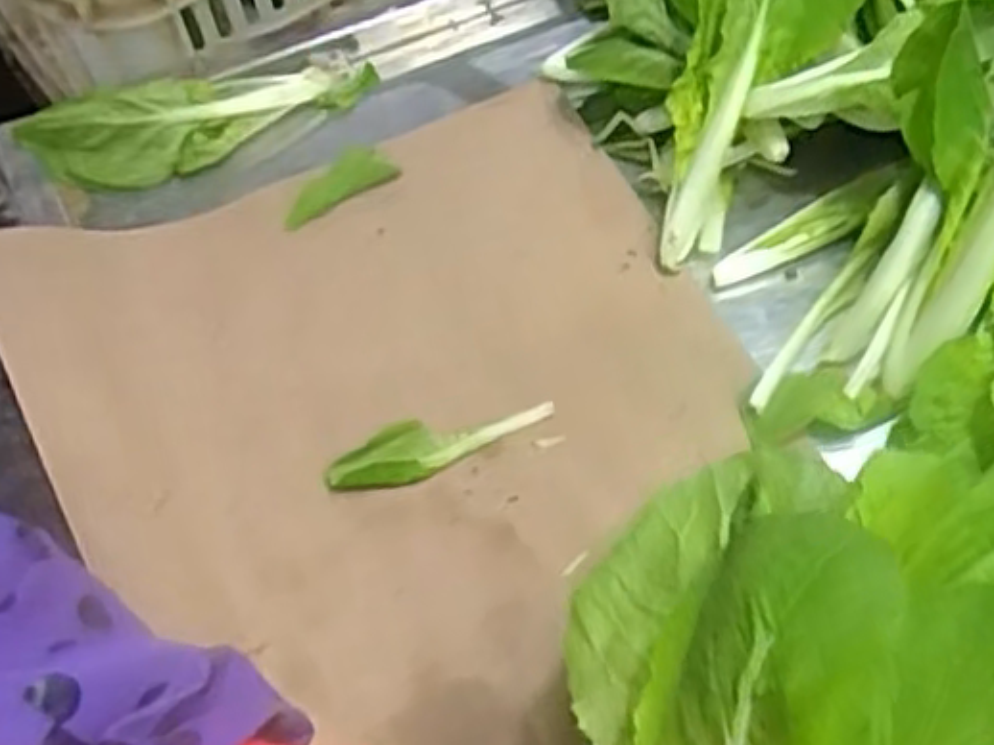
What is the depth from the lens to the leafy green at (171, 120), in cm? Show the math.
Edge pixels: (14, 145), (375, 86)
True span parallel to the image plane ≈ 17.7 cm
Span in the image = √((375 − 14)² + (145 − 86)²) = 366 px
Focal length ≈ 1170 px
Depth = focal length × true span ÷ span in the image = 1170 × 17.7 ÷ 366 = 56.6 cm
